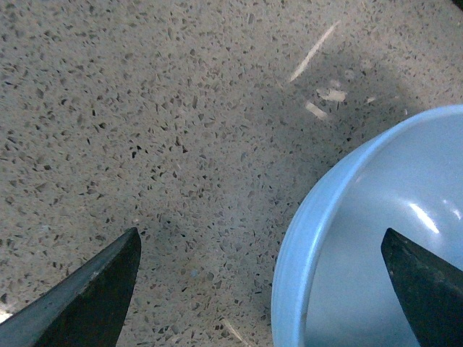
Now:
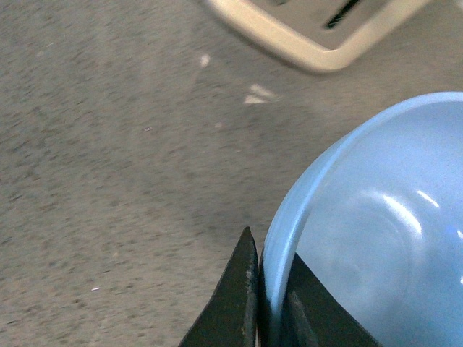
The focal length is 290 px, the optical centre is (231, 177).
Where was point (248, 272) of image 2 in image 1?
on the gripper
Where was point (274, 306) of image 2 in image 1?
on the gripper
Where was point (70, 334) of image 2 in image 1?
out of view
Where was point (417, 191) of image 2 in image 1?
out of view
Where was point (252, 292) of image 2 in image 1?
on the gripper
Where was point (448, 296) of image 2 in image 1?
out of view
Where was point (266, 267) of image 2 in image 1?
on the gripper
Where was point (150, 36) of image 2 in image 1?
out of view
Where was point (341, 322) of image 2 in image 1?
on the gripper
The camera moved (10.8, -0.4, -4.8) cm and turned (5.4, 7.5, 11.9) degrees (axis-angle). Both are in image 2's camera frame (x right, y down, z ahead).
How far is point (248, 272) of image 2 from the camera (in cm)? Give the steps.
In image 1: it moves with the camera, so can't triangulate
Depth ≈ 7.5 cm
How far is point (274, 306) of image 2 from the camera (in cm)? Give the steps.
In image 1: it moves with the camera, so can't triangulate
Depth ≈ 7.0 cm
